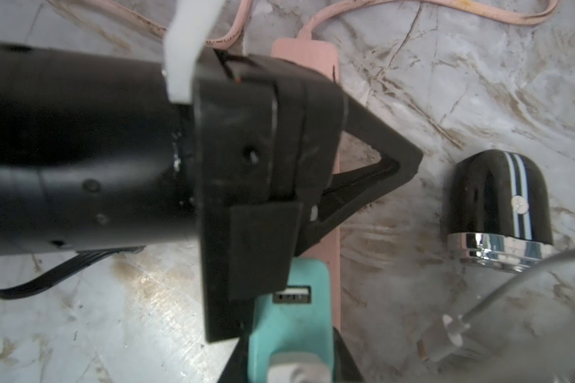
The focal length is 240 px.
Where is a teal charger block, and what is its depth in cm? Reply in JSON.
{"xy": [299, 335], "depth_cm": 6.9}
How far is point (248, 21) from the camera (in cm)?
18.6
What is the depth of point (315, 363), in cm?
6.6
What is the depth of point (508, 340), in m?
0.158
